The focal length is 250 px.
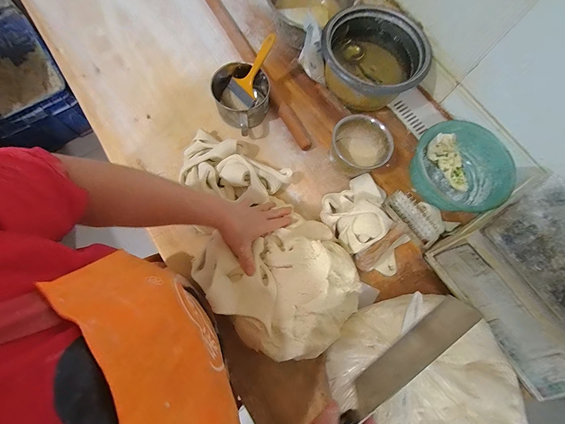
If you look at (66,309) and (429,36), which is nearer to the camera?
(66,309)

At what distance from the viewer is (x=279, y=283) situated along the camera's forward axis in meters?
0.434

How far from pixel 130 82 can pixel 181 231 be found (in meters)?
0.460

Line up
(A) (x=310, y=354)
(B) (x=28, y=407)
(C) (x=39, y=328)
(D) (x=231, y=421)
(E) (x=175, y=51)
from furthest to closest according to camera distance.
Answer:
(E) (x=175, y=51)
(A) (x=310, y=354)
(D) (x=231, y=421)
(C) (x=39, y=328)
(B) (x=28, y=407)

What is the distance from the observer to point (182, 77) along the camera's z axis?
686 millimetres

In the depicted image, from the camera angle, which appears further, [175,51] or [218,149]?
[175,51]

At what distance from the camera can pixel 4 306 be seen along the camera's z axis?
163 millimetres

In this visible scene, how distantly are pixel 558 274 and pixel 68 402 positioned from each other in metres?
0.704

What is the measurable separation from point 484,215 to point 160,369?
63.0 centimetres

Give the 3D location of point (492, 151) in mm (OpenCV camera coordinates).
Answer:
(488, -141, 591)

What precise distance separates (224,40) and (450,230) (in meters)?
0.775

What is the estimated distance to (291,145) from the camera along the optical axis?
0.635 meters

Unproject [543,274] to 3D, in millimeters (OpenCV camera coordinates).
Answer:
(474, 114, 461)

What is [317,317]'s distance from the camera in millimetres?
436

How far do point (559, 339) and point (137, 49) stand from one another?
1.173 meters

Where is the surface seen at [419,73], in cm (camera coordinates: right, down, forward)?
(30.4, -30.7, 56.4)

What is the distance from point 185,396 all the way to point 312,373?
1.102 feet

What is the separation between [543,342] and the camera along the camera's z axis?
0.462m

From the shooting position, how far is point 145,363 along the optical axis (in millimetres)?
215

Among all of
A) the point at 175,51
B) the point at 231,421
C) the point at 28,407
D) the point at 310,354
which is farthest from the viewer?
the point at 175,51

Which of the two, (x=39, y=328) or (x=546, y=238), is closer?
(x=39, y=328)

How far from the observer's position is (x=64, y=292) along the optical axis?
0.199 m

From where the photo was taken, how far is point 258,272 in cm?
44.7
